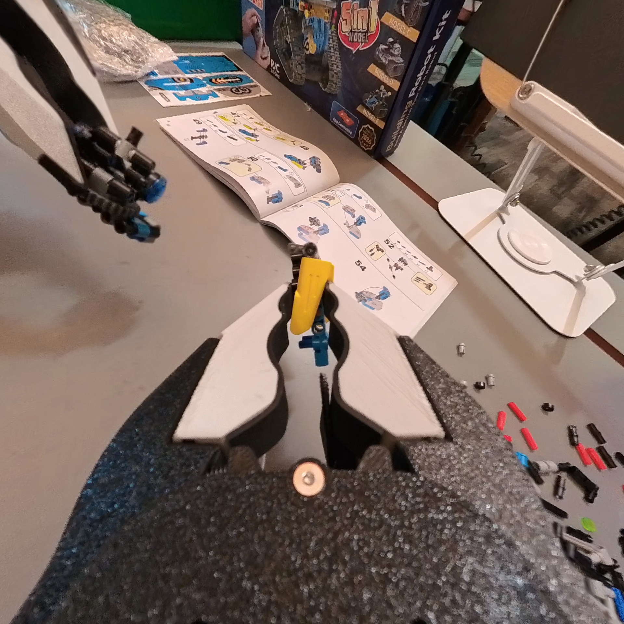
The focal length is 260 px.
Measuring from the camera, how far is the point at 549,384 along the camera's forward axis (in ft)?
0.813

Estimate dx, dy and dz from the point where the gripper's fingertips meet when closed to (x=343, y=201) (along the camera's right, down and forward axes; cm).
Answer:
(3.6, -10.8, 13.8)

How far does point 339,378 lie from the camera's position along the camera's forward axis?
0.078m

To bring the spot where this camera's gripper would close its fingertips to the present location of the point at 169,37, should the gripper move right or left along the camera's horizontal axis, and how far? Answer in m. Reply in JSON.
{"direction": "left", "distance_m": 0.219}

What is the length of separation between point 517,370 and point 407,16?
0.366 m

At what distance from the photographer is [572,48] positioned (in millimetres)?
215

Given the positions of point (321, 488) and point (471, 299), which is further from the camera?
point (471, 299)

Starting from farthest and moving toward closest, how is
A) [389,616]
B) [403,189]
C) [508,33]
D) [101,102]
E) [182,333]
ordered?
[403,189]
[508,33]
[182,333]
[101,102]
[389,616]

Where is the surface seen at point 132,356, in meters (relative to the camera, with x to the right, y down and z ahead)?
(-0.120, 0.030, 0.175)

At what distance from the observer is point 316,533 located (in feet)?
0.146

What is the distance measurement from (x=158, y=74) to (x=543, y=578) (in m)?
0.536

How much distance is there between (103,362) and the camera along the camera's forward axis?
169mm

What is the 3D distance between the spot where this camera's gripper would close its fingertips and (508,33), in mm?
315

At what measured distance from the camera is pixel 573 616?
0.129 feet

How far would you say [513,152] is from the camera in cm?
237.8

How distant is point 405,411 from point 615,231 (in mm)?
2027

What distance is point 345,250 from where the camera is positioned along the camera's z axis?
0.861 feet

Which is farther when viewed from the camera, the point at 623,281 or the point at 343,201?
the point at 623,281

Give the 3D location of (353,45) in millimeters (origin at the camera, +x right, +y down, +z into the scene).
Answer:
(50, -320, 314)

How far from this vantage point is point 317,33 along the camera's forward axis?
338mm

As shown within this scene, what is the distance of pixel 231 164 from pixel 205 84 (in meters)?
0.203

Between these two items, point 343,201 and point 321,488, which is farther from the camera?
point 343,201

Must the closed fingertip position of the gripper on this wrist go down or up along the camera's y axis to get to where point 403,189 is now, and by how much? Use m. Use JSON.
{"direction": "up", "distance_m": 0.152}

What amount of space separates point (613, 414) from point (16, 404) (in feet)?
1.532

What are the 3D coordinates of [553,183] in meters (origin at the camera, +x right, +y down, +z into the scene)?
(2.078, -1.110, 2.255)

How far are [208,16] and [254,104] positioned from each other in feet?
0.628

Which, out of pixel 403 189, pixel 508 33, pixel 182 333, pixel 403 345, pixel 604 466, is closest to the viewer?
pixel 403 345
